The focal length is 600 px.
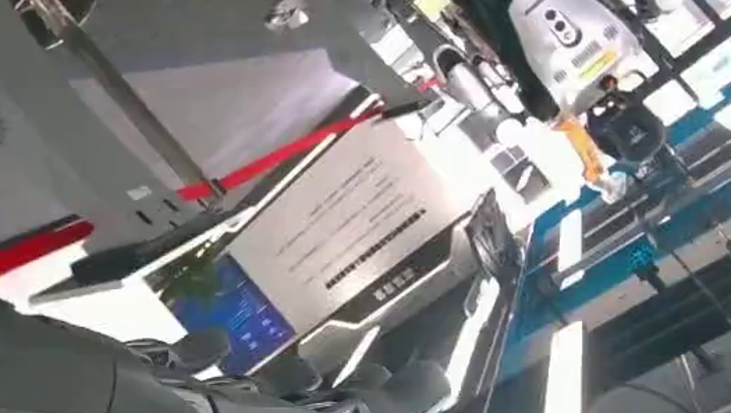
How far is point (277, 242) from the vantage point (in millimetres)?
9007

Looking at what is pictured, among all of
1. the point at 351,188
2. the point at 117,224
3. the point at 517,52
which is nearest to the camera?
the point at 117,224

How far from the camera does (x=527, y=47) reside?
6.179 feet

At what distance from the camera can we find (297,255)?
29.427 feet

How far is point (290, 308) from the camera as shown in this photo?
30.093 ft

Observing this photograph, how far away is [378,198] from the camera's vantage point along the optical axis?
27.821 feet

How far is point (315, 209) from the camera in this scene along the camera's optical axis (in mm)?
8752

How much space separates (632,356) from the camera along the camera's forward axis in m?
3.359

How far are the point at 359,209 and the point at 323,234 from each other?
67.8 centimetres

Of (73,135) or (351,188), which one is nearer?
(73,135)

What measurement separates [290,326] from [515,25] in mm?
7899

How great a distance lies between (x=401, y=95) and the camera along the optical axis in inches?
142.46

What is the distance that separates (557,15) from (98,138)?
1341 millimetres

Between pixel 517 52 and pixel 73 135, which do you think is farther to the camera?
pixel 517 52

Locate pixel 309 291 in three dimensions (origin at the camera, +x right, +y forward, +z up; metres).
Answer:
(-0.853, 9.035, -1.283)

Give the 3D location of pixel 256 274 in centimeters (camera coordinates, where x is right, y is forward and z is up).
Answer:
(-169.2, 921.4, -105.8)

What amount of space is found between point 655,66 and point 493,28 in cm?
670.5

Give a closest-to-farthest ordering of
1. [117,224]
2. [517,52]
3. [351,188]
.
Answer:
[117,224] → [517,52] → [351,188]

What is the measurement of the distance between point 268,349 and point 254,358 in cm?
30.0

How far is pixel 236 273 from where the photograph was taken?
9.282 metres

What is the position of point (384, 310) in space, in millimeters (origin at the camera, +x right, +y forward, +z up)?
(264, 8766, -1515)

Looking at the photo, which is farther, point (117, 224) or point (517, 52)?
point (517, 52)

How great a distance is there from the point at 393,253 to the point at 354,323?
1262 mm
